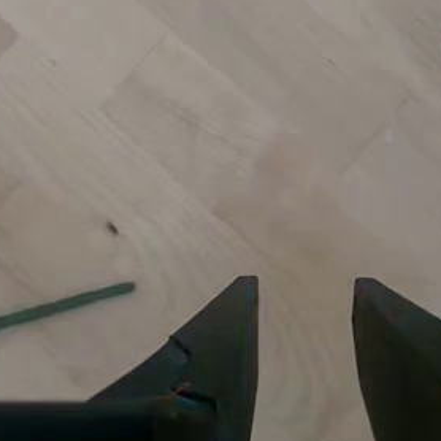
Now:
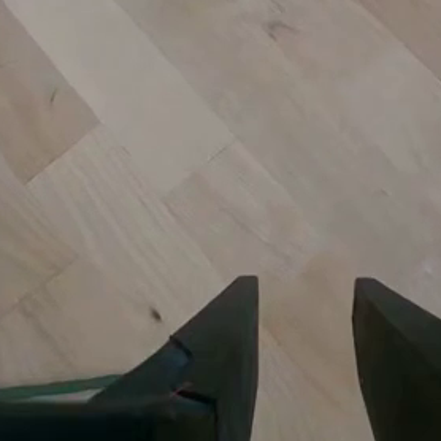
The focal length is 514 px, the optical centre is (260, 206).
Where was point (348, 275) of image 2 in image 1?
[306, 160]
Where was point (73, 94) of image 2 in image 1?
out of view
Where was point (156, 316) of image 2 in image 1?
[113, 229]
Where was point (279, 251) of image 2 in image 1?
[231, 143]
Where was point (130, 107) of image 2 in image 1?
[48, 12]
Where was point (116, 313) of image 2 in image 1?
[71, 233]
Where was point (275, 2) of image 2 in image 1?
out of view
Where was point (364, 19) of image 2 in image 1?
out of view
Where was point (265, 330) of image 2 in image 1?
[227, 227]
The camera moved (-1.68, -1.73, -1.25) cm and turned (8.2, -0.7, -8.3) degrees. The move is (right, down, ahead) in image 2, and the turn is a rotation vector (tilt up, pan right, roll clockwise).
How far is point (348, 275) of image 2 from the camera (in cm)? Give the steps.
In image 1: (306, 160)
Lens distortion: small
Without the rotation = (306, 160) rotated by (-8.2, 0.7, 8.3) degrees = (313, 241)
Disparity in x = 313 - 348 = -35 px
Pixels from centre = 313 - 260 = 53 px
Depth = (focal length · move right - pixels from centre · move ahead) / disparity = (514 · (-1.68) - 53 · (-1.25)) / (-35) = (-863.52 - (-66.25)) / (-35) = -797.27 / (-35) = 22.8 cm
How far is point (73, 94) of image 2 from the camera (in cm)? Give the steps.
In image 1: out of view, so can't triangulate
Depth ≈ 25.9 cm
